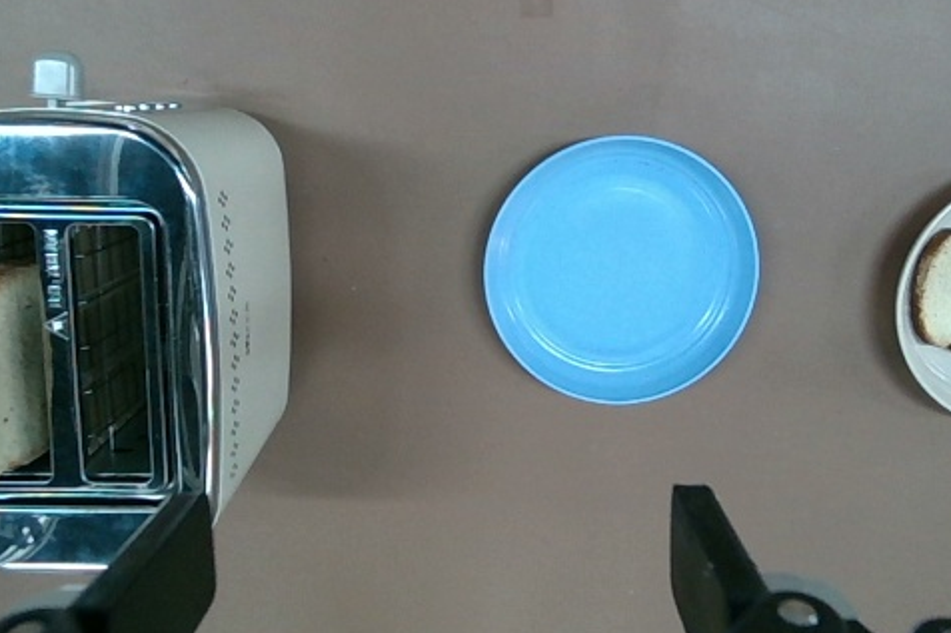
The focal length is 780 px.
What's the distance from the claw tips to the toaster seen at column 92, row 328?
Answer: 31.7 centimetres
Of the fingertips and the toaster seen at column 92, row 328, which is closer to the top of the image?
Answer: the toaster seen at column 92, row 328
